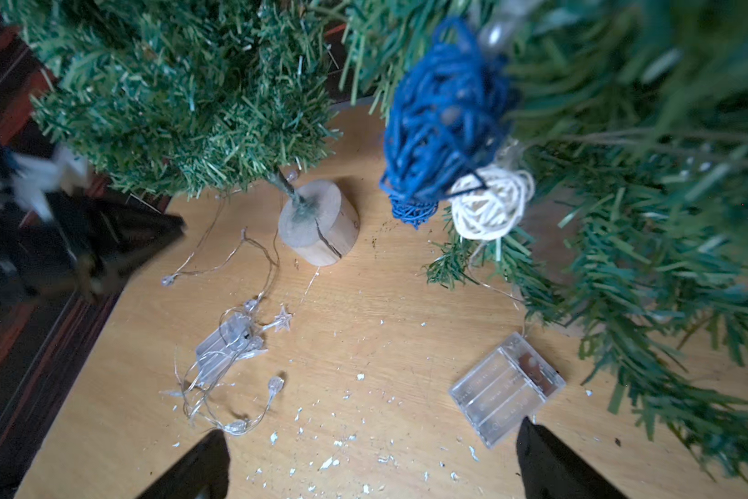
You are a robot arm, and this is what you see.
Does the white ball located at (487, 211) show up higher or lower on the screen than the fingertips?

higher

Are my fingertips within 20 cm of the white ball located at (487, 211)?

yes

